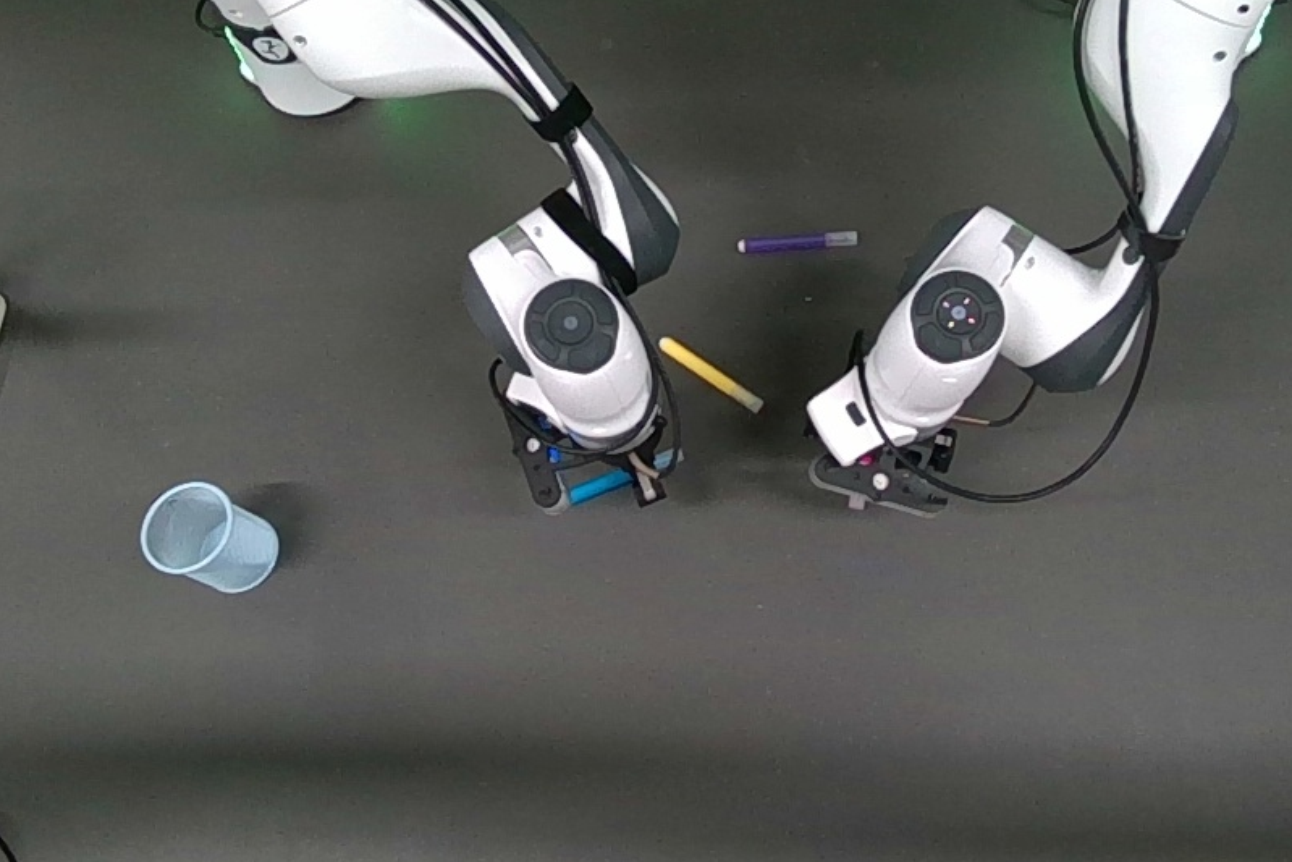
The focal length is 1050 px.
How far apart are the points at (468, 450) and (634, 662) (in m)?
0.285
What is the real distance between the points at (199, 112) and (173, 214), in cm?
14.3
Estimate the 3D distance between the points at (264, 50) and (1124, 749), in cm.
114.4
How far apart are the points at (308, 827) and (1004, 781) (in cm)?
65.0
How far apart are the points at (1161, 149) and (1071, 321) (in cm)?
14.5
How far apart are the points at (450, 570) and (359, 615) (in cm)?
9.8
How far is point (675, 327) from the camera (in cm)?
115.2
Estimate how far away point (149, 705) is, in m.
1.024
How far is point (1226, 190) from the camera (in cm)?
117.8
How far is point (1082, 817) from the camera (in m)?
0.961
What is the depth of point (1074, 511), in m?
1.061
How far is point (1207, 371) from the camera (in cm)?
110.5
